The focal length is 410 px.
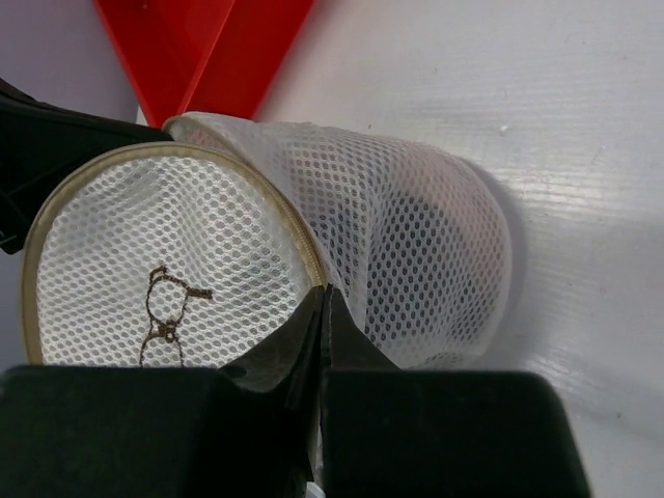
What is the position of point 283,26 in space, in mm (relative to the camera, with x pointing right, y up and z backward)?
(-52, 204, -375)

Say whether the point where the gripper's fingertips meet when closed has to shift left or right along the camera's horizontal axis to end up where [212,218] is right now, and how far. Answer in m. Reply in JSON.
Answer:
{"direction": "left", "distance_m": 0.047}

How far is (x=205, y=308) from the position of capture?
0.17 m

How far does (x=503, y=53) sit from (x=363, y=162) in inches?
5.43

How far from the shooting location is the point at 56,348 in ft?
0.62

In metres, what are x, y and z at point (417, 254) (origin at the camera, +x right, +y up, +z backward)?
(0.037, -0.004, -0.199)

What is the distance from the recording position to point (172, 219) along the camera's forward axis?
0.17 m

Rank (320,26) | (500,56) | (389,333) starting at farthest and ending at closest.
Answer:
1. (320,26)
2. (500,56)
3. (389,333)

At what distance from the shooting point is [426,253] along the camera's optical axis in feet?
0.66

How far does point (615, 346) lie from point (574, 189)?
8.5 cm

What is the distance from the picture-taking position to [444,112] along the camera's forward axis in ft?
0.92

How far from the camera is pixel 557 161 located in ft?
0.75

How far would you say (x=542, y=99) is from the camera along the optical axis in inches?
9.32

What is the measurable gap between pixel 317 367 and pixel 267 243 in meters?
0.09

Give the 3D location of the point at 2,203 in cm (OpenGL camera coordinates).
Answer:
(-16.3, 2.1, -19.5)

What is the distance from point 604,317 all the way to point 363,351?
17.9 centimetres

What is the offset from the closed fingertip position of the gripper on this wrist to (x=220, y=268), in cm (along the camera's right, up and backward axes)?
(-4.4, 1.0, -1.7)

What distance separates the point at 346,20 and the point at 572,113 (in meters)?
0.21

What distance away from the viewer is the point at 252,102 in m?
0.42

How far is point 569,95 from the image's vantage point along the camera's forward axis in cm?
22.7

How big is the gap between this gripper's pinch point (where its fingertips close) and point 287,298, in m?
0.02

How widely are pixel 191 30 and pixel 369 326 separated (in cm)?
52.8

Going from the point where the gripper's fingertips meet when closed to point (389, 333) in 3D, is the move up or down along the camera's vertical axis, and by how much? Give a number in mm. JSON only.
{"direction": "down", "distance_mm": 22}

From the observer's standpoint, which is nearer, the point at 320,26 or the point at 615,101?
the point at 615,101

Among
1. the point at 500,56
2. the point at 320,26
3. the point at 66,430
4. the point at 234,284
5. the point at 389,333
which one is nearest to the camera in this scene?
the point at 66,430

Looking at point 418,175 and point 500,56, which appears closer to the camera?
point 418,175
